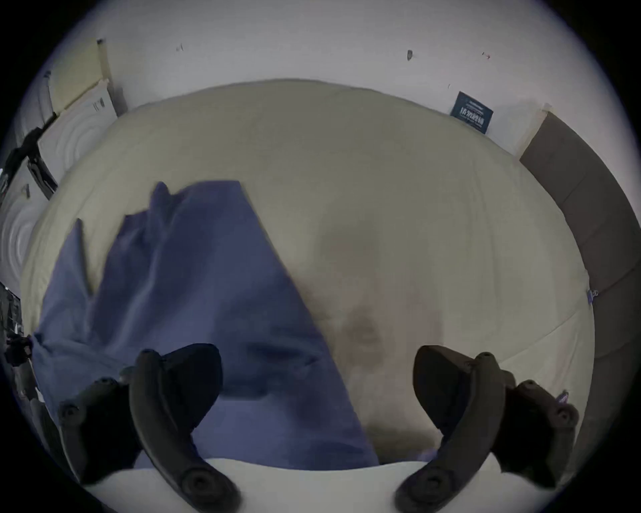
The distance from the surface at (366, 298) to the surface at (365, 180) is 10.7 cm.
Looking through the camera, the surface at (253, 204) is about 13.5 cm away.
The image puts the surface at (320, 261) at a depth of 12.0 cm.
